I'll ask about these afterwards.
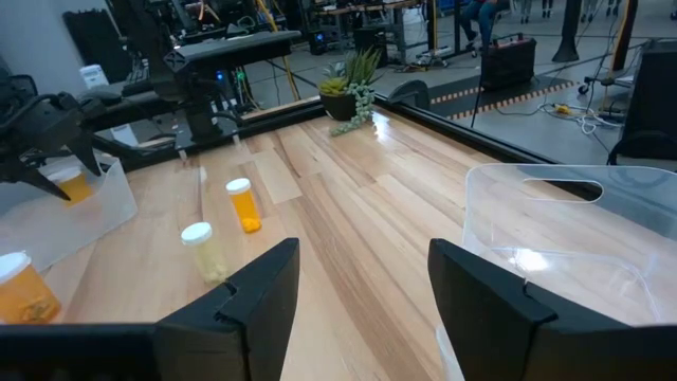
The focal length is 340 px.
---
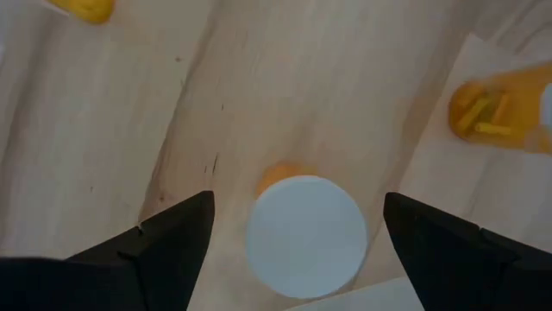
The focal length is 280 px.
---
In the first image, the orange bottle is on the left.
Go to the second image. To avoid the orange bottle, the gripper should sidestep left.
